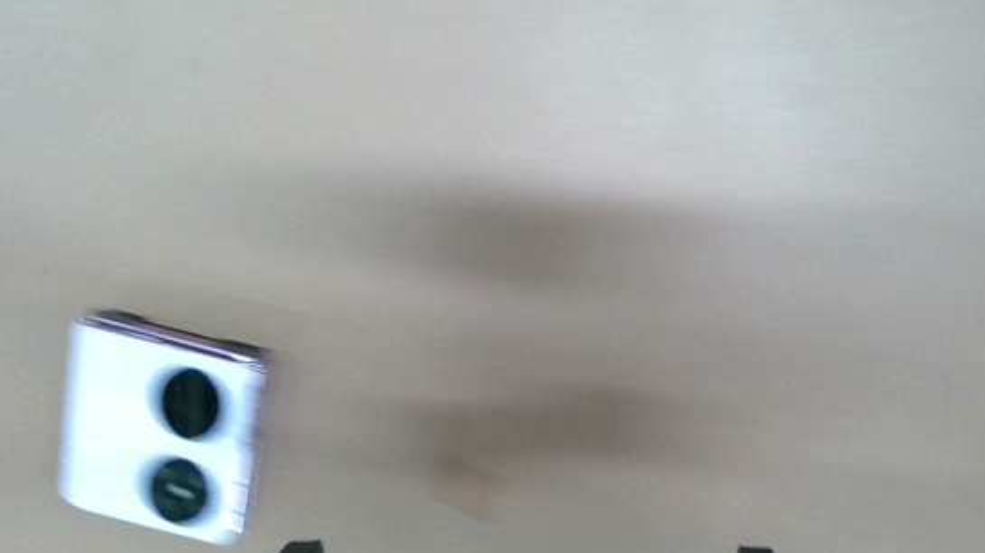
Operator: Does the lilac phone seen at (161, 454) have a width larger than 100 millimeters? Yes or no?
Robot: No
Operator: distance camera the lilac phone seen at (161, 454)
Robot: About 0.294 meters
